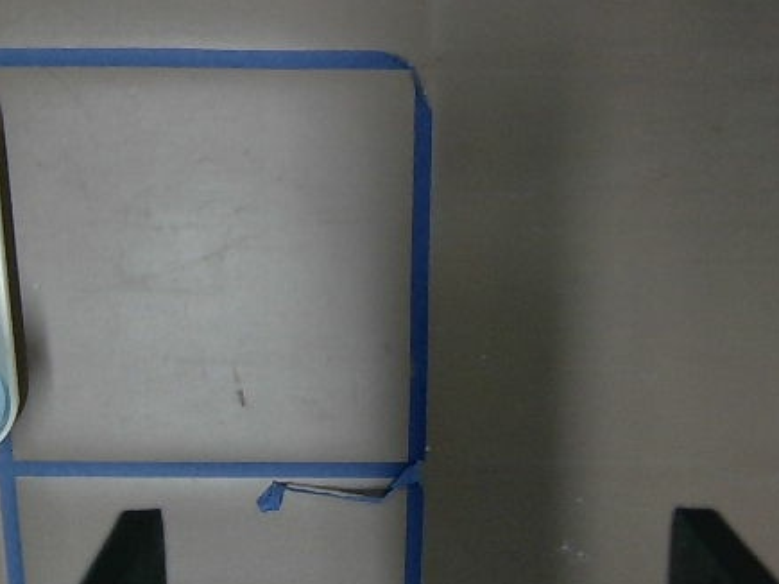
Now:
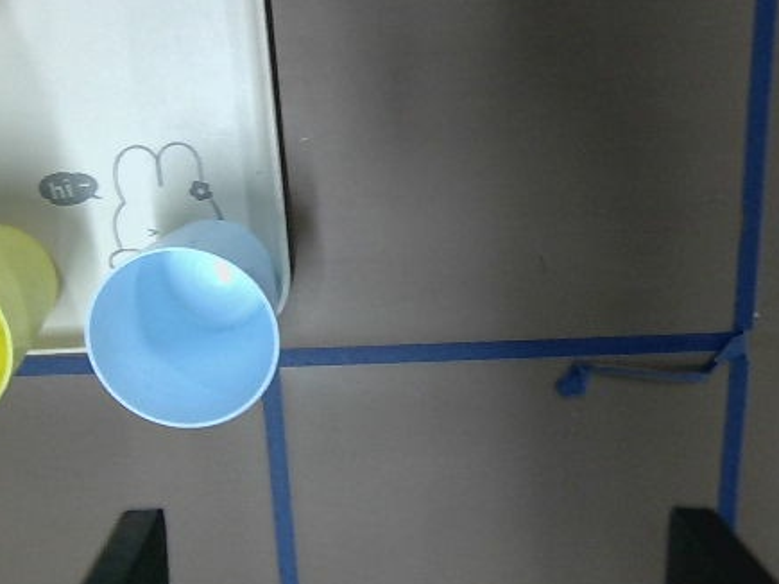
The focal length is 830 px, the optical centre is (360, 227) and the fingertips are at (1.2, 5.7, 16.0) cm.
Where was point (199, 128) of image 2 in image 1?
out of view
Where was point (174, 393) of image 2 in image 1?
out of view
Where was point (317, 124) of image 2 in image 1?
[48, 274]
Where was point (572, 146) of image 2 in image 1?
[268, 301]
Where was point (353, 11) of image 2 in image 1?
[79, 186]
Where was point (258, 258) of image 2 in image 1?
out of view
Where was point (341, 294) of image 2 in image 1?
[69, 415]
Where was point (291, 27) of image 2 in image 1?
[25, 196]
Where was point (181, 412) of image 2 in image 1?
out of view
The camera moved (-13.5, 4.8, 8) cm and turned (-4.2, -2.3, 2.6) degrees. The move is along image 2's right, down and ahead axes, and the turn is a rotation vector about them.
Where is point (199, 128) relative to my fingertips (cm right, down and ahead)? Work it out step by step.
Same point in image 1: out of view, so can't triangulate
Depth: about 39.1 cm
Right of the camera = (x - centre x) * depth / focal length = (199 - 360) * 39.1 / 830 = -7.6 cm
Down from the camera = (y - centre y) * depth / focal length = (128 - 227) * 39.1 / 830 = -4.7 cm
From the fingertips = (right, down, depth) - fingertips = (-7.6, -4.7, 39.1) - (1.2, 5.7, 16.0) = (-8.8, -10.4, 23.1) cm
Between the fingers? no
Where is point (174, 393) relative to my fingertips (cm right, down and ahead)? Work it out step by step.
Same point in image 1: out of view, so can't triangulate
Depth: about 35.5 cm
Right of the camera = (x - centre x) * depth / focal length = (174 - 360) * 35.5 / 830 = -8.0 cm
Down from the camera = (y - centre y) * depth / focal length = (393 - 227) * 35.5 / 830 = 7.1 cm
From the fingertips = (right, down, depth) - fingertips = (-8.0, 7.1, 35.5) - (1.2, 5.7, 16.0) = (-9.2, 1.4, 19.5) cm
Between the fingers? no
